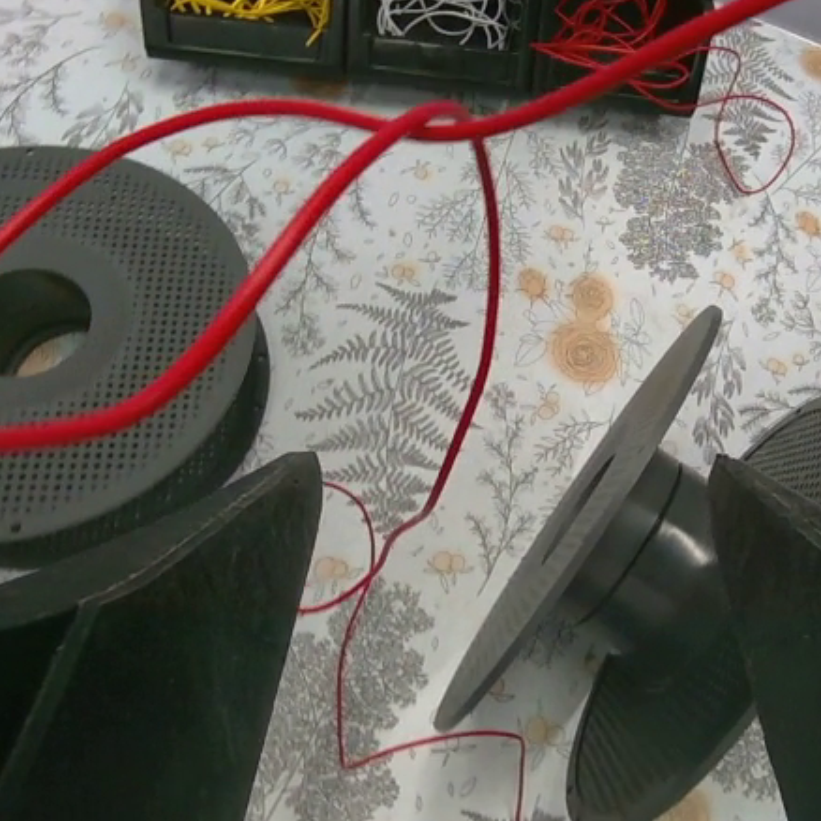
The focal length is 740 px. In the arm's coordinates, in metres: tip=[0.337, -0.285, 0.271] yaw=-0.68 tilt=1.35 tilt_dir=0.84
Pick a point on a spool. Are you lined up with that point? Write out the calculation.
Spool: at (120, 274)
Spot straight below the gripper: (422, 639)
Offset right in the picture ≈ -0.157 m
Offset up in the picture ≈ 0.150 m
Picture right, in the arm's axes = (cos(yaw), sin(yaw)) = (cos(-0.68), sin(-0.68)) = (0.778, -0.629)
Picture up, in the arm's axes = (-sin(yaw), cos(yaw)) = (0.629, 0.778)
Move = offset right × picture right + offset up × picture up = -0.157 × (0.778, -0.629) + 0.150 × (0.629, 0.778) = (-0.028, 0.215) m
New position = tip + move = (0.337, -0.285) + (-0.028, 0.215) = (0.309, -0.070) m
Distance to move = √((-0.028)² + 0.215²) = 0.217 m
Lined up (within 0.02 m)? 0.217 ≥ 0.02, so no
